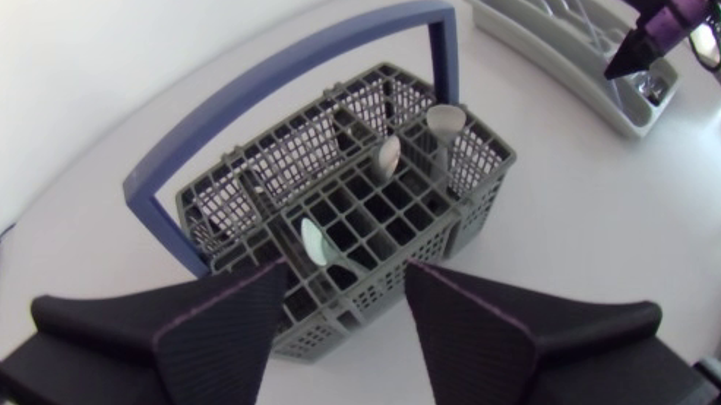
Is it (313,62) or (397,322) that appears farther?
(397,322)

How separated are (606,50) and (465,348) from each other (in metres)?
0.57

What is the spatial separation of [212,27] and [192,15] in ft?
0.16

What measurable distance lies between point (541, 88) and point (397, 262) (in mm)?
373

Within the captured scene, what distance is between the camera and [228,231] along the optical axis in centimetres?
21.4

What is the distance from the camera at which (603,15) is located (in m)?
0.44

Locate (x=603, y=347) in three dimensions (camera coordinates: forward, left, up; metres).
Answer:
(0.041, -0.041, -0.025)

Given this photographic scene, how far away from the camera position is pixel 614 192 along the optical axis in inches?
12.17

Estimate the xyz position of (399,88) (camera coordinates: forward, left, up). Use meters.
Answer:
(0.265, -0.034, 0.095)

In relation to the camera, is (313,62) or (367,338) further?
(367,338)

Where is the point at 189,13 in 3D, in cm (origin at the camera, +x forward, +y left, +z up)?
(46.5, 30.4, 33.6)

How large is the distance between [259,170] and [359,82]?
11.2 centimetres

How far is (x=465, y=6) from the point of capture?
1.740 feet

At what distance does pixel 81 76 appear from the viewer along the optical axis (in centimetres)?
40.0

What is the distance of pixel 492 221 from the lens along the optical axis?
0.32 m

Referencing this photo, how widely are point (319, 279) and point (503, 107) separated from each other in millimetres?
335

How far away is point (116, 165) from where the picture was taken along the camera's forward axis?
441 millimetres

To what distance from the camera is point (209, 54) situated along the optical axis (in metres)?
0.55

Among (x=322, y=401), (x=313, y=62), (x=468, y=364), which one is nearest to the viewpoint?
(x=468, y=364)

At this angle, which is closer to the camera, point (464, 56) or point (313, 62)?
point (313, 62)

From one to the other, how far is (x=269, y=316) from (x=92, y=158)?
0.61m

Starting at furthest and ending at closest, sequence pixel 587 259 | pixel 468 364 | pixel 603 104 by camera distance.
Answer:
pixel 603 104
pixel 587 259
pixel 468 364

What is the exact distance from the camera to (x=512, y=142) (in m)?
0.36
